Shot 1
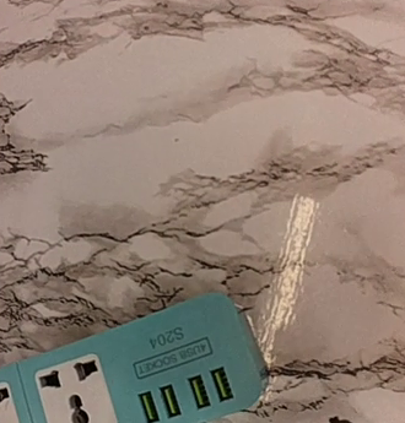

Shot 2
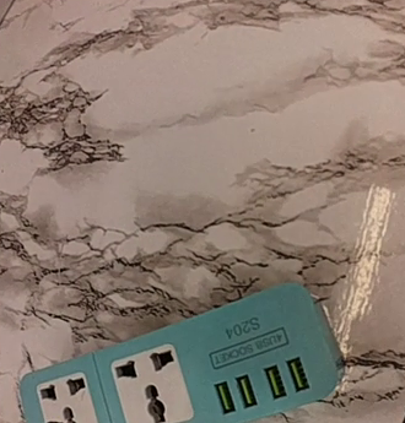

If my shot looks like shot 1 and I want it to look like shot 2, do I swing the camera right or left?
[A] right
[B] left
[B] left
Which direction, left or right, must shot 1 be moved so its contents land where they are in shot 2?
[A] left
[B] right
[B] right
